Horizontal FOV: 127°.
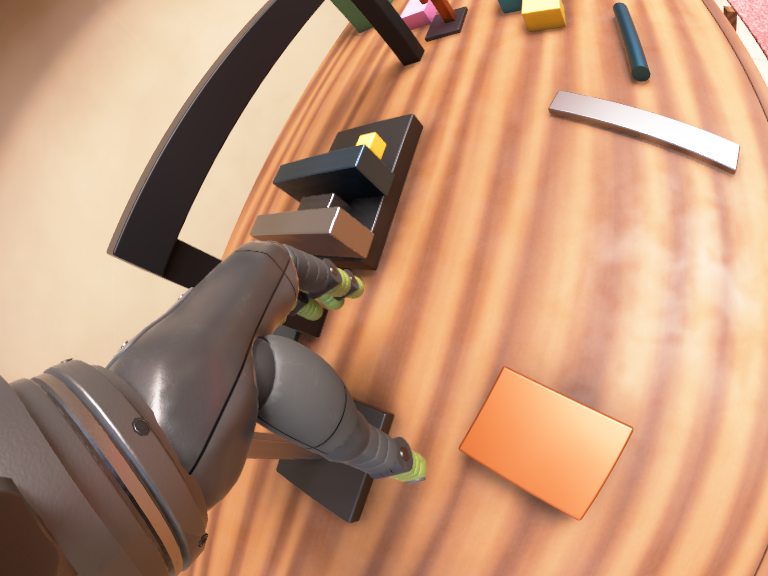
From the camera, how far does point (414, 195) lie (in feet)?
1.089

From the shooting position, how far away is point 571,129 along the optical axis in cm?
25.5

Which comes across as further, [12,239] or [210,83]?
[12,239]

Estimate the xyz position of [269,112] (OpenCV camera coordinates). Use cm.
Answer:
(-36.5, -55.9, 96.4)

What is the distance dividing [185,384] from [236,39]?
0.297 metres

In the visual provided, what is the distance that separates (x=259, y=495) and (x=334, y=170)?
34.1 centimetres

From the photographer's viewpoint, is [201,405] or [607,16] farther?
[607,16]

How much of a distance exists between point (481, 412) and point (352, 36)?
2.469 feet

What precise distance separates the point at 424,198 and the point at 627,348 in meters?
0.222

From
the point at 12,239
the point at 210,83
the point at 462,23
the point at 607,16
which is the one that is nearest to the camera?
the point at 210,83

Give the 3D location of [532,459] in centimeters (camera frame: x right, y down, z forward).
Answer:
(8.4, 9.7, 16.8)

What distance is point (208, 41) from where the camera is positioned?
74.4 cm

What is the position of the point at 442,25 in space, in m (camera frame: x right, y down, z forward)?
(0.090, -0.402, 0.418)

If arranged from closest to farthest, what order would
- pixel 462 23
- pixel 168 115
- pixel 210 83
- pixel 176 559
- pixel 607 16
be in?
pixel 176 559 → pixel 210 83 → pixel 607 16 → pixel 462 23 → pixel 168 115

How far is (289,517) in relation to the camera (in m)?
0.279

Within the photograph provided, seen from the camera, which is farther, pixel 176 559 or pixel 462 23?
pixel 462 23

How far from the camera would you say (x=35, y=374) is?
1.654 ft

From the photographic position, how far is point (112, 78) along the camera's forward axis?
1.855 feet

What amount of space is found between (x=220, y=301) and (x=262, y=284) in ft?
0.063

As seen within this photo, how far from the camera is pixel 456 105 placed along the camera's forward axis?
1.135 feet

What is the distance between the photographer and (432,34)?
422 millimetres

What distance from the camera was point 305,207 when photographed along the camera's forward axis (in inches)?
13.22

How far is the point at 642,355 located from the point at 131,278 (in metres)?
0.965
